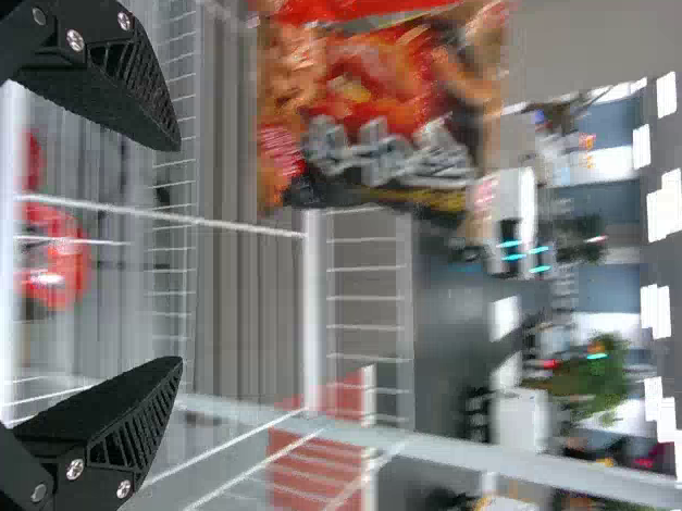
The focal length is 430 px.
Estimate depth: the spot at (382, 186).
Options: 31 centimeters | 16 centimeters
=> 31 centimeters
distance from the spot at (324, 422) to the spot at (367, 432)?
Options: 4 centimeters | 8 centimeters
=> 4 centimeters
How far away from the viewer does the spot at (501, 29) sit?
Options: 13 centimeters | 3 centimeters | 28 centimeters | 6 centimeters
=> 28 centimeters
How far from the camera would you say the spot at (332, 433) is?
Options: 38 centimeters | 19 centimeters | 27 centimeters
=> 38 centimeters
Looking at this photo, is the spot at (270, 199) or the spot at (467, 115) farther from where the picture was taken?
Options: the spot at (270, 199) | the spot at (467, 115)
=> the spot at (270, 199)
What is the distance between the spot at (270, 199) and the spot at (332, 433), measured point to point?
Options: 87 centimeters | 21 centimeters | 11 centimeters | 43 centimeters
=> 21 centimeters
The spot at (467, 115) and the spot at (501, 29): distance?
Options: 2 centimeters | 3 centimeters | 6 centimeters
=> 6 centimeters
